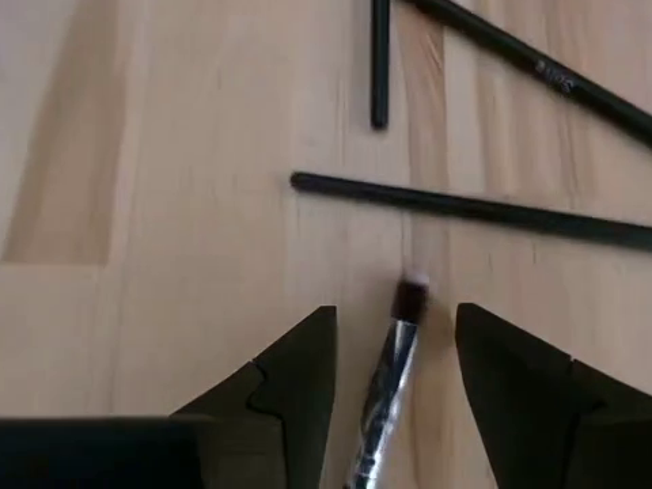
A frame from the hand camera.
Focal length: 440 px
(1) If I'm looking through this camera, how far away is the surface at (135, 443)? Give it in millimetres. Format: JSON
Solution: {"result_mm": 36}
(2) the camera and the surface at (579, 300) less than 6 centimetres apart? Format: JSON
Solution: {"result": false}
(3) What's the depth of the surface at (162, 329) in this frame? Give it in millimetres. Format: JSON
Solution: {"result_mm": 121}
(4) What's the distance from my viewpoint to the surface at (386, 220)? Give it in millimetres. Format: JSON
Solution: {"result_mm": 118}
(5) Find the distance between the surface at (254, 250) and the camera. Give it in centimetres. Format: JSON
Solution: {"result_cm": 12.1}
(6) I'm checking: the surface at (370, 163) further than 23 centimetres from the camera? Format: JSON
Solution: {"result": false}
